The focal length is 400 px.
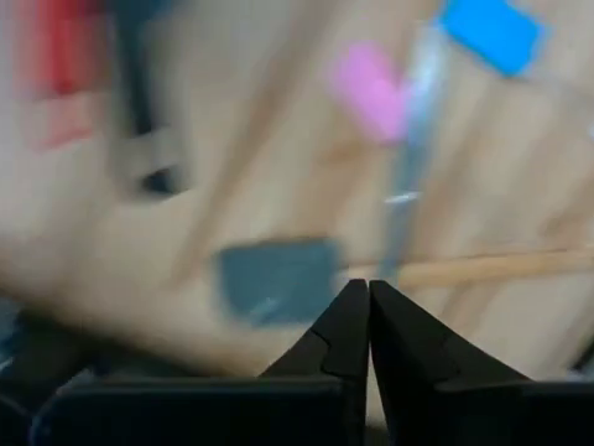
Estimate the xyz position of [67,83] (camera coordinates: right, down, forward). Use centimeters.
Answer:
(-13.1, -8.0, 24.1)

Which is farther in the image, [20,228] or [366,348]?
[20,228]

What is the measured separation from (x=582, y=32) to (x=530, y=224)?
0.420 feet

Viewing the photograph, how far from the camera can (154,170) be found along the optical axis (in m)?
0.258

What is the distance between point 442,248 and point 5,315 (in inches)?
11.56

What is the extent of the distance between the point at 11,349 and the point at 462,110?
317mm

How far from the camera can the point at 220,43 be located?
236 mm

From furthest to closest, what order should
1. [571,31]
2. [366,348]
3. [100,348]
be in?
[100,348] → [571,31] → [366,348]

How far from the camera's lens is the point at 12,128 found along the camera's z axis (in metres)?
0.248

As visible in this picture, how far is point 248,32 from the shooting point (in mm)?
235

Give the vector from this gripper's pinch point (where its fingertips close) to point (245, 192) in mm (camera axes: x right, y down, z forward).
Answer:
(-52, -40, 155)

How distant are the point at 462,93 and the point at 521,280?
148mm

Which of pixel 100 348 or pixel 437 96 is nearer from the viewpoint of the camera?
pixel 437 96

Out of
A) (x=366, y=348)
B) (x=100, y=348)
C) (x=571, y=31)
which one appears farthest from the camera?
(x=100, y=348)

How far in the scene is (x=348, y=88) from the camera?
24.3 cm

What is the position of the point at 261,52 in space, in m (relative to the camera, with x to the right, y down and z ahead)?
(-0.020, -0.100, 0.238)

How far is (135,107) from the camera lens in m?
0.246

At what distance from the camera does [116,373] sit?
0.941ft

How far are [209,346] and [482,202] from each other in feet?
0.723

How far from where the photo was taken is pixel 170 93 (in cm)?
24.4

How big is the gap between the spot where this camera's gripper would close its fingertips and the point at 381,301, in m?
0.019

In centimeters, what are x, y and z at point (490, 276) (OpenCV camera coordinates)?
(14.4, 4.0, 28.5)

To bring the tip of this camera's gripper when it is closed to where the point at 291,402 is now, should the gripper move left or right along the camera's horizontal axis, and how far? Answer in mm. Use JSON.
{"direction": "left", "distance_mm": 20}

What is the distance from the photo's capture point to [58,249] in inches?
10.70

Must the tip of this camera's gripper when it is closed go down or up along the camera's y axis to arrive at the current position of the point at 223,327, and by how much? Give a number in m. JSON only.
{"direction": "down", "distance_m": 0.055}

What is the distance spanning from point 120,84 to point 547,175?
281 millimetres

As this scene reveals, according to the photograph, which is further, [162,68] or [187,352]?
[187,352]
